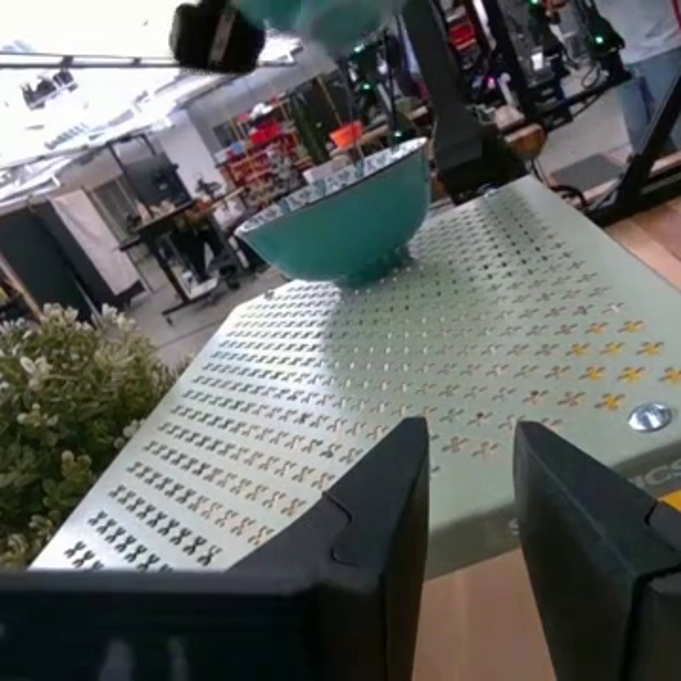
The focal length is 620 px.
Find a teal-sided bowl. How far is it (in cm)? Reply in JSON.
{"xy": [331, 235], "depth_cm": 31.1}
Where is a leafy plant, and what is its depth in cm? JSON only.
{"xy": [2, 443], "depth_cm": 30.9}
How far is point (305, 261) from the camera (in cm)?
32.0
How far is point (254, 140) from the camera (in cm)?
379.0
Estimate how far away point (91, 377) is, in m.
0.346
